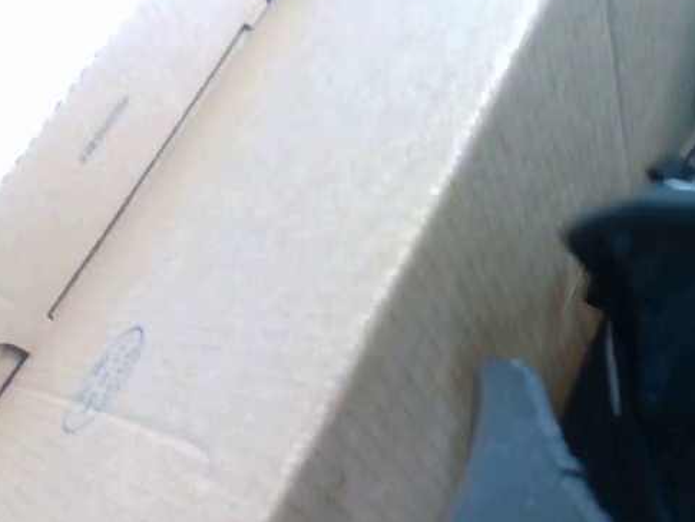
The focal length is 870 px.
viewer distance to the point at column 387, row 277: 14.3cm.
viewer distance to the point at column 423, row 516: 15.9cm.
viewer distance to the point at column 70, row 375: 24.1cm.
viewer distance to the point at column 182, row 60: 33.8cm.
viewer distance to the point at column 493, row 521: 7.2cm.
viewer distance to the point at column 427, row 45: 19.0cm.
